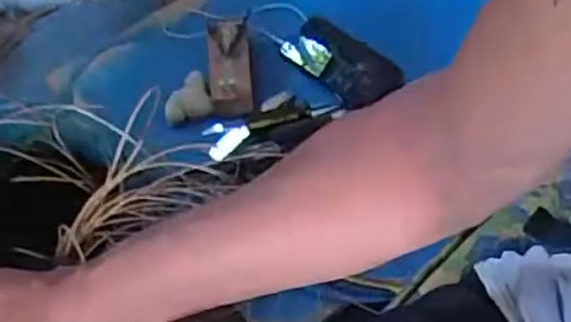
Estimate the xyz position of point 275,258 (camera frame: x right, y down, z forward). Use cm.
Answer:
(-0.5, 5.5, 39.8)

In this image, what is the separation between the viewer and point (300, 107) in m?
0.91

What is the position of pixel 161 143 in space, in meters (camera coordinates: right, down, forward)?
(-0.156, -0.021, 0.912)

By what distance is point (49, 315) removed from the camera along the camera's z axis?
377 mm

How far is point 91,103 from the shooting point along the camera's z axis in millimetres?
985

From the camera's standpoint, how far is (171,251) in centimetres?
39.2

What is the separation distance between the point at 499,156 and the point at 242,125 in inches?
24.15

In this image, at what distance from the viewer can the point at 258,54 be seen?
39.33 inches

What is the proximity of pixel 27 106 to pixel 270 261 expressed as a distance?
0.53 m

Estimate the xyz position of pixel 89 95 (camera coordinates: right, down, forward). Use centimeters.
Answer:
(-26.5, -8.7, 98.4)

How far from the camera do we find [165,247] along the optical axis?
392 mm

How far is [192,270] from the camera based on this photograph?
1.298 ft

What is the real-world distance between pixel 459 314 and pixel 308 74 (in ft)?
1.86

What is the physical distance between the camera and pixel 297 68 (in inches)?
39.10

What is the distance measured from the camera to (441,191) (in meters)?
0.37
